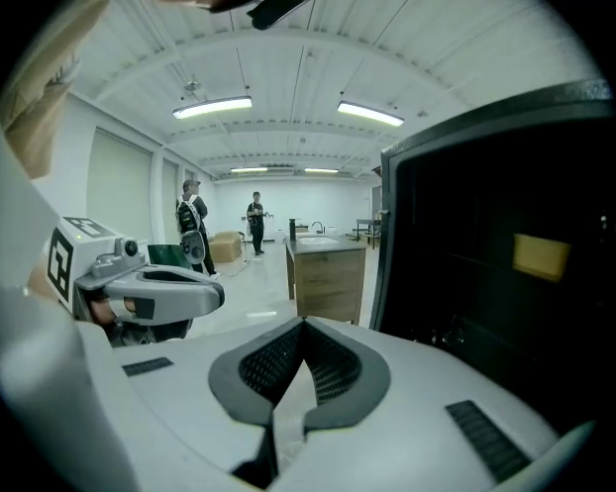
Q: How far does the camera sit from the spot at (256, 232)?
A: 18.95 meters B: 6.36 meters C: 3.68 meters D: 10.97 meters
A: C
Q: Is the spot at (343, 199) nearer to the camera than the spot at (218, 240), or the other way round?
A: the spot at (218, 240) B: the spot at (343, 199)
A: A
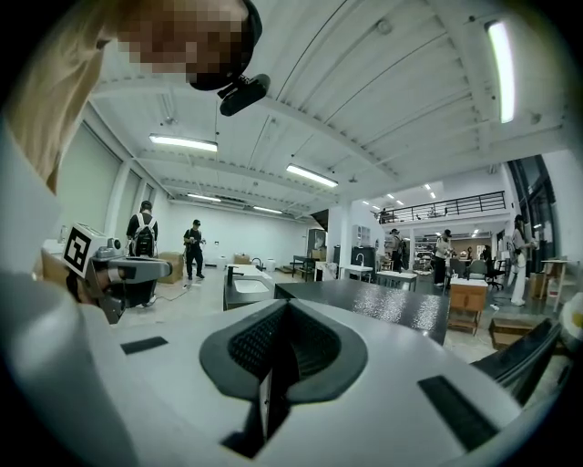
Q: How far does the camera sit from the spot at (202, 152)?
A: 2.49 meters B: 0.66 meters C: 1.28 meters
A: A
Q: Is the spot at (236, 181) nearer to the camera than the spot at (385, 276), or the other way round?
A: the spot at (236, 181) B: the spot at (385, 276)
A: B
